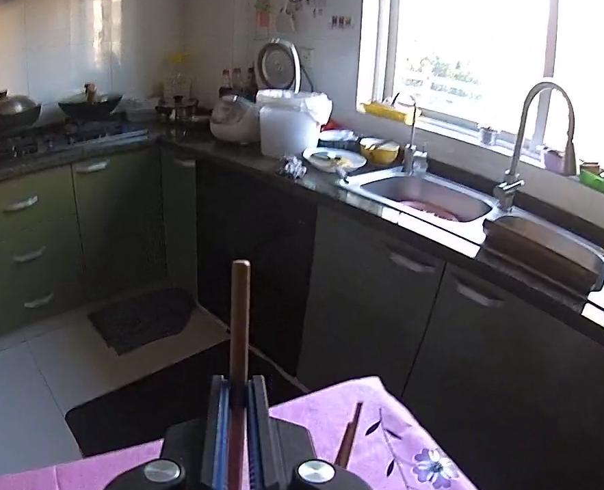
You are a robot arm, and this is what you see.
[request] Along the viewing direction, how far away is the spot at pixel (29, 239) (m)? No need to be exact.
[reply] 1.40 m.
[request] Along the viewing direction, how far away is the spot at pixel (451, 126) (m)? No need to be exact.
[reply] 1.49 m.
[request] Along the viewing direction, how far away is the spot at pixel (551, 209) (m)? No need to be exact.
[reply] 1.19 m.
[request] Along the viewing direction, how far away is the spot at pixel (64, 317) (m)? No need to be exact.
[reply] 1.68 m.
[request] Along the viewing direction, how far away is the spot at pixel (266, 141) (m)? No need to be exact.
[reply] 1.40 m.
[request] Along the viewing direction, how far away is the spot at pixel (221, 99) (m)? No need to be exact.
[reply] 1.54 m.
